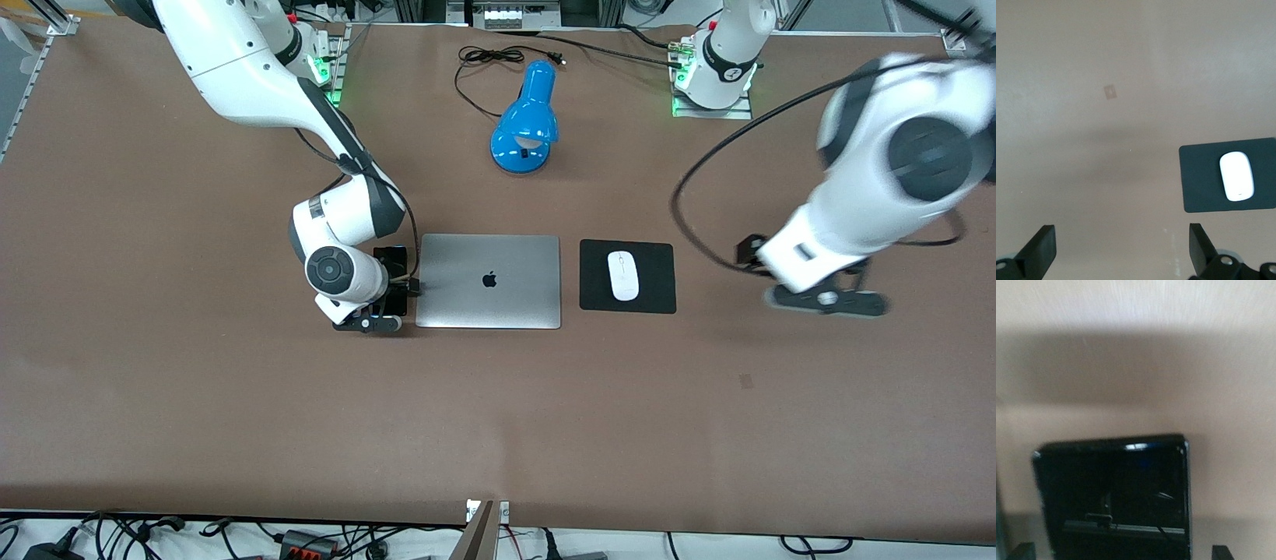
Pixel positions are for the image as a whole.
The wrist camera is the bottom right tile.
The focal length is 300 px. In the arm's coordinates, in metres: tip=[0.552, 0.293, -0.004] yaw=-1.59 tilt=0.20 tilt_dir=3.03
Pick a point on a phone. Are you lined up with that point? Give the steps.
Phone: pixel (1119, 526)
Spot straight below the gripper: (1127, 551)
Offset right in the picture ≈ -0.001 m
Offset up in the picture ≈ 0.026 m
Picture right, in the arm's axes = (cos(yaw), sin(yaw)) = (cos(-1.59), sin(-1.59)) = (-0.019, -1.000)
Picture up, in the arm's axes = (-sin(yaw), cos(yaw)) = (1.000, -0.019)
Move = offset right × picture right + offset up × picture up = -0.001 × (-0.019, -1.000) + 0.026 × (1.000, -0.019) = (0.026, 0.001) m
Goal = tip + move = (0.552, 0.293) + (0.026, 0.001) = (0.578, 0.294) m
Length of the move = √(0.026² + 0.001²) = 0.026 m
Lined up (within 0.02 m)? 0.026 ≥ 0.02, so no
